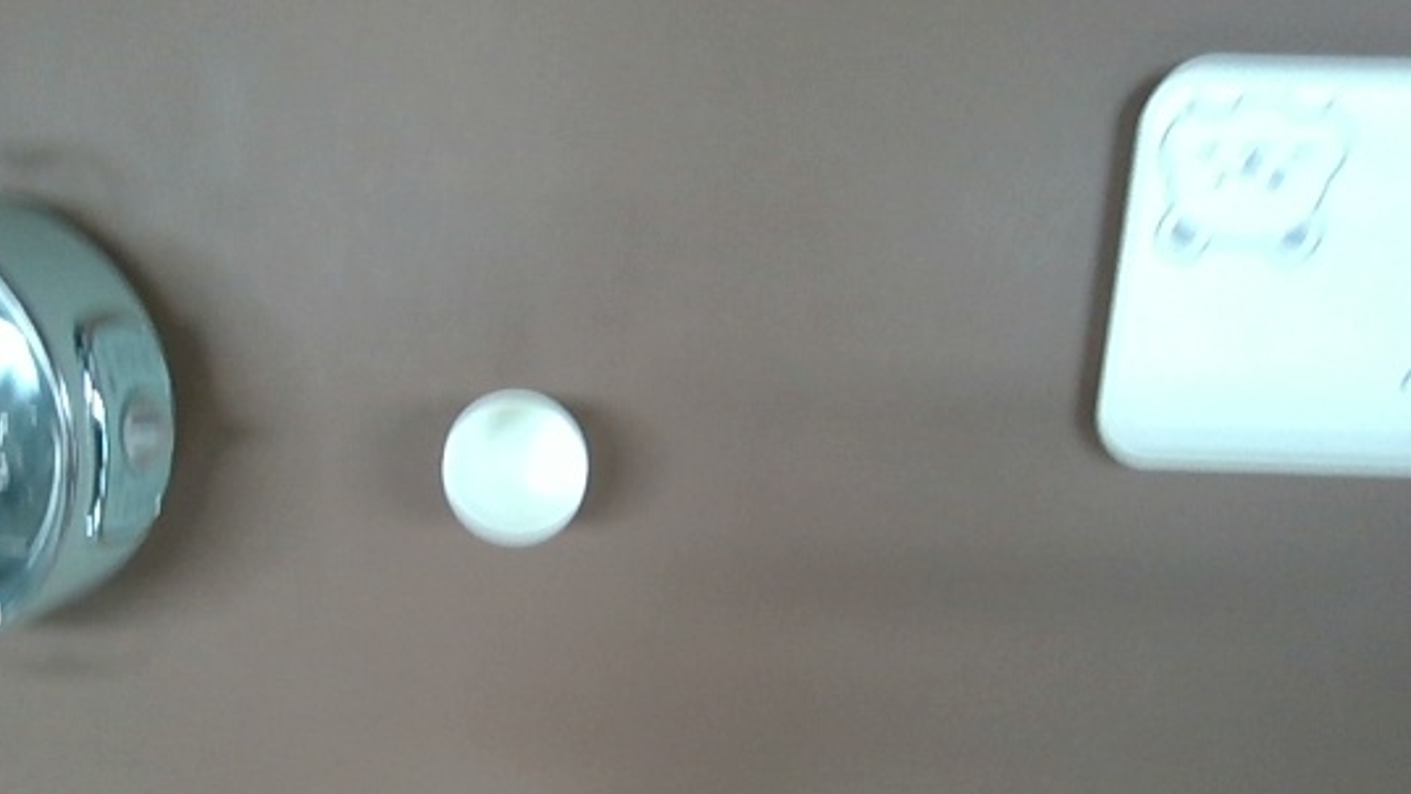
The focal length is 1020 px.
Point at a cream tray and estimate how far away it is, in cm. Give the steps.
Location: (1280, 290)
Opposite edges: (1253, 56), (1253, 471)
Size in the image = 471 − 56 = 415 px
Physical size ≈ 23.2 cm
Depth = focal length × physical size ÷ size in the image = 1020 × 23.2 ÷ 415 = 57.0 cm
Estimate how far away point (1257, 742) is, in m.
0.65
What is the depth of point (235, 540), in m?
0.64
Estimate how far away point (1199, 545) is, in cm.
62.0
